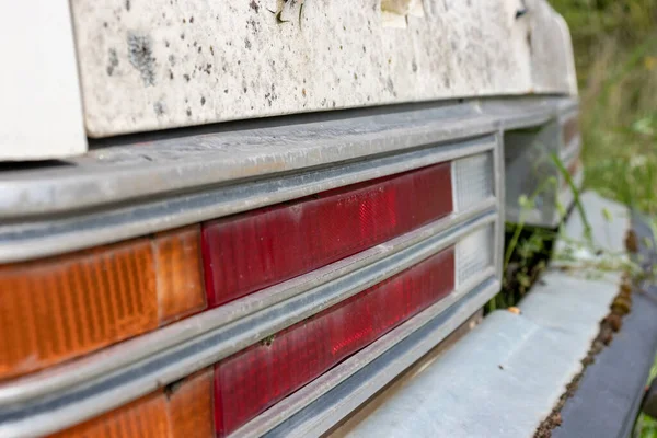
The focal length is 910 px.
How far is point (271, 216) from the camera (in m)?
0.739
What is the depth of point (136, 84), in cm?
68.4
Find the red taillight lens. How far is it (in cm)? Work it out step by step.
Location: (319, 231)
Endpoints: (205, 268), (450, 185)
Size in the image = √((450 − 205)² + (268 − 185)²) = 259 px
Real size ≈ 22.0 cm
Depth = focal length × real size / size in the image = 910 × 22.0 / 259 = 77.3 cm
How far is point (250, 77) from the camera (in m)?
0.755
